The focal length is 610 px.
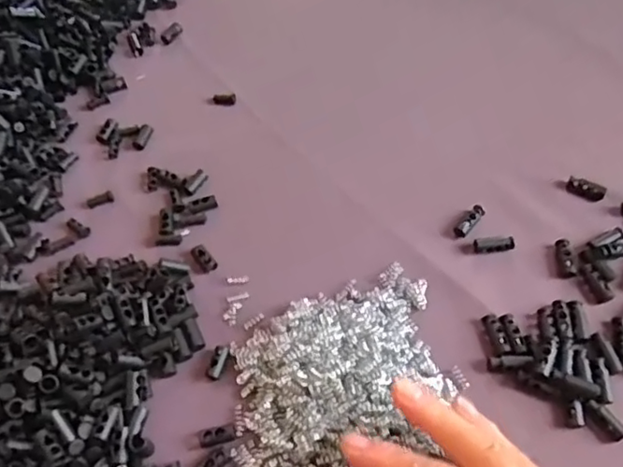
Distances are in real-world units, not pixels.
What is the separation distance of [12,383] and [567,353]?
0.986 feet

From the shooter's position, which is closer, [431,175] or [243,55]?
[431,175]

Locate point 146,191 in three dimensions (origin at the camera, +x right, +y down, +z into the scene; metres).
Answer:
(-0.111, -0.028, 0.410)

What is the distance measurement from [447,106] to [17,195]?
1.035ft

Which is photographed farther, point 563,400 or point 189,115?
point 189,115

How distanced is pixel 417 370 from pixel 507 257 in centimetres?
10.0

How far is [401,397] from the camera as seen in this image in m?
0.29

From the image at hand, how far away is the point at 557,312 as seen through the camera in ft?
1.17

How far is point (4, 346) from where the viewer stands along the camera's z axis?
13.25 inches

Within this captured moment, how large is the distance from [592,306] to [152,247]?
0.27m

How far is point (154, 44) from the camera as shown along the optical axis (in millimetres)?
489

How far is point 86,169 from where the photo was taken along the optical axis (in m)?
0.42

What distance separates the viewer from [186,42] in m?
0.49

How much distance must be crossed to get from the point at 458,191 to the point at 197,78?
21.9cm

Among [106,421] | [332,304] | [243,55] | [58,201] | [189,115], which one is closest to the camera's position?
[106,421]

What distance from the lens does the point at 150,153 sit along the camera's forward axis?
42.6 cm

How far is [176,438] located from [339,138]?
0.783 feet

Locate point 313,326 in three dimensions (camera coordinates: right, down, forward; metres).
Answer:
(0.001, 0.052, 0.342)

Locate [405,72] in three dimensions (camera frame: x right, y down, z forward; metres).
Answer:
(0.076, -0.131, 0.494)

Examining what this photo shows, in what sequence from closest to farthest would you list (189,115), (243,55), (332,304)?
1. (332,304)
2. (189,115)
3. (243,55)

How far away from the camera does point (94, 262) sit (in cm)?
37.7

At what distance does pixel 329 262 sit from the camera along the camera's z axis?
385 millimetres

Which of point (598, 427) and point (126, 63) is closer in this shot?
point (598, 427)
